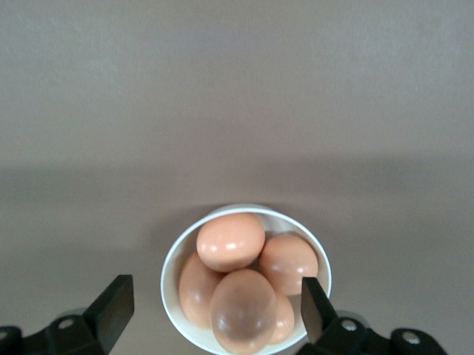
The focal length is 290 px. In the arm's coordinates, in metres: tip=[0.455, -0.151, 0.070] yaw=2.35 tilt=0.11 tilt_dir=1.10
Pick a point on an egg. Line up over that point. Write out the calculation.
Egg: at (231, 239)
Where the gripper would land: (220, 261)
Error right in the picture ~ 0.008 m
Error up in the picture ~ 0.013 m
Picture right, in the arm's axes = (cos(yaw), sin(yaw)) = (cos(2.35), sin(2.35)) = (-0.703, 0.711)
Picture up, in the arm's axes = (-sin(yaw), cos(yaw)) = (-0.711, -0.703)
Move = error right * picture right + error up * picture up = 0.008 * (-0.703, 0.711) + 0.013 * (-0.711, -0.703) = (-0.015, -0.003) m
Target = tip + move = (0.455, -0.151) + (-0.015, -0.003) = (0.440, -0.154) m
Length of the move = sqrt((-0.015)**2 + (-0.003)**2) = 0.015 m
Lined up before the move (within 0.02 m)? 0.015 < 0.02, so yes
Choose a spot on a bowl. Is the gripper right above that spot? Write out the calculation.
Bowl: at (277, 223)
Where the gripper would land: (220, 261)
Error right in the picture ~ 0.043 m
Error up in the picture ~ 0.014 m
Picture right, in the arm's axes = (cos(yaw), sin(yaw)) = (cos(2.35), sin(2.35)) = (-0.703, 0.711)
Picture up, in the arm's axes = (-sin(yaw), cos(yaw)) = (-0.711, -0.703)
Move = error right * picture right + error up * picture up = 0.043 * (-0.703, 0.711) + 0.014 * (-0.711, -0.703) = (-0.040, 0.021) m
Target = tip + move = (0.455, -0.151) + (-0.040, 0.021) = (0.415, -0.130) m
Length of the move = sqrt((-0.040)**2 + 0.021**2) = 0.045 m
Lined up (within 0.02 m)? 0.045 >= 0.02, so no
